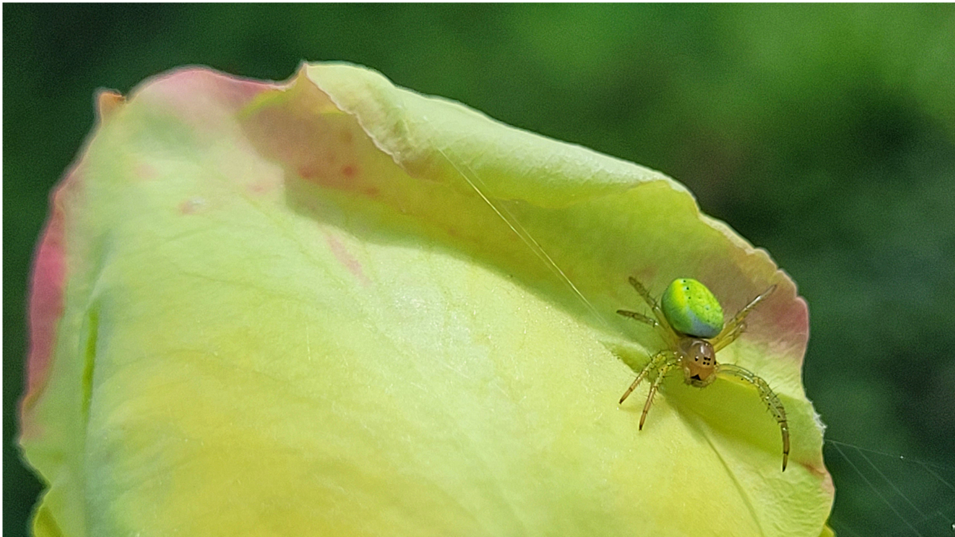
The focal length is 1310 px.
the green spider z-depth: 7.0 centimetres
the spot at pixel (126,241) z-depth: 6.7 centimetres
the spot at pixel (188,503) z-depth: 6.1 centimetres
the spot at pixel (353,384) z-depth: 6.0 centimetres
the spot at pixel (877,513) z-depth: 9.6 centimetres
